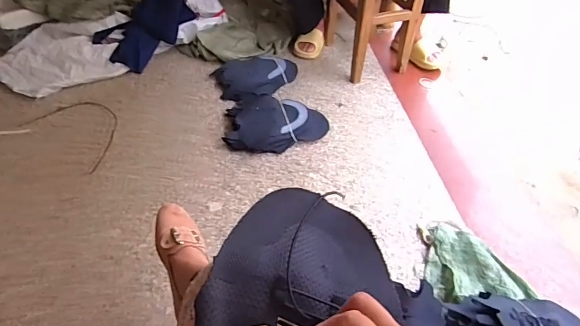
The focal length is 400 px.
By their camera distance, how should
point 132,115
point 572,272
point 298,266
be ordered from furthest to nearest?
point 132,115
point 572,272
point 298,266

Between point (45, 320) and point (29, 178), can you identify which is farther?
point (29, 178)

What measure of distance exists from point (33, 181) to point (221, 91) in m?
0.620

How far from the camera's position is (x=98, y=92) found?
1.382 m

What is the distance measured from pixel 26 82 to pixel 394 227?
4.208ft

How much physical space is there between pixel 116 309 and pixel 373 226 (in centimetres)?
62.0

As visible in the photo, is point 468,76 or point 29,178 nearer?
point 29,178

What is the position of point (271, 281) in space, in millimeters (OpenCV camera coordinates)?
(-14, 92, 316)

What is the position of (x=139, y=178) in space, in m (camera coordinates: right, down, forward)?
(-0.420, 0.042, 1.132)

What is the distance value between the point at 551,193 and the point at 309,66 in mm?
885

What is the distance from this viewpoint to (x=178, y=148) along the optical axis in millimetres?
1207

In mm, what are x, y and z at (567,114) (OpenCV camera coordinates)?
(920, -164, 1329)

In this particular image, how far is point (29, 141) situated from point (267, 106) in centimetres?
72.5

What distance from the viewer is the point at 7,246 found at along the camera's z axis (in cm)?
96.6

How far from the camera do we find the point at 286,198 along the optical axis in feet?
1.207

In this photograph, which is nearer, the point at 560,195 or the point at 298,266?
the point at 298,266

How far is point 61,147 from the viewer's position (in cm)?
120.8

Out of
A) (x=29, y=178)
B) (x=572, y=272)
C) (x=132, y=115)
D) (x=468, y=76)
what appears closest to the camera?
(x=572, y=272)

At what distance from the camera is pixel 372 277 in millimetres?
356

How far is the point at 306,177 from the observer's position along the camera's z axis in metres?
1.133

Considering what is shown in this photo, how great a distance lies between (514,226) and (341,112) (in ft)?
1.974

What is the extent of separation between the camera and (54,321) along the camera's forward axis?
0.844 meters

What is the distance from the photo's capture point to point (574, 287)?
36.29 inches
